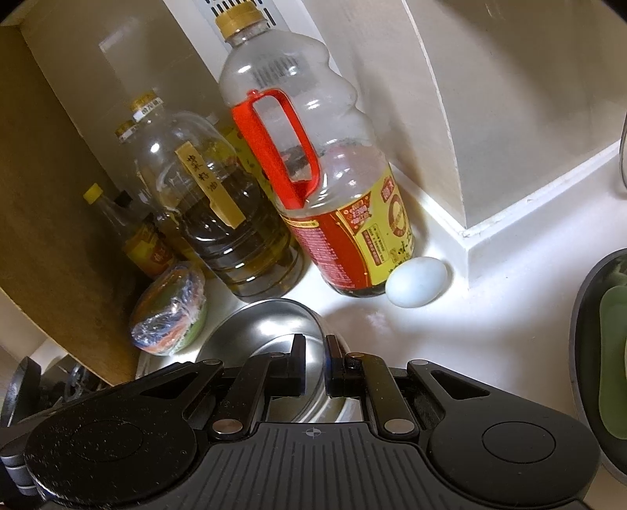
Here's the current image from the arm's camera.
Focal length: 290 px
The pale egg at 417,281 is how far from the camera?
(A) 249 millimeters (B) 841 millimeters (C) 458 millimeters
(A)

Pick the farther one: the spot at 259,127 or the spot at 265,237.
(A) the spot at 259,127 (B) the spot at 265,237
(B)

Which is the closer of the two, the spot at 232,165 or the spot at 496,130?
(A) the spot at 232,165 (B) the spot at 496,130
(B)

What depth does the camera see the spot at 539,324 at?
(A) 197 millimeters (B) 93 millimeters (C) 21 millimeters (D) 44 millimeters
(A)

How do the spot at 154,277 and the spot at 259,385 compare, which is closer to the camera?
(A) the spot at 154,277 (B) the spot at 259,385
(B)

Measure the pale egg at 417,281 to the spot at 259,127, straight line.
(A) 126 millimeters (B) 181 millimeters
(B)

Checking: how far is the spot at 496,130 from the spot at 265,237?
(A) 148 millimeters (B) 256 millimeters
(B)

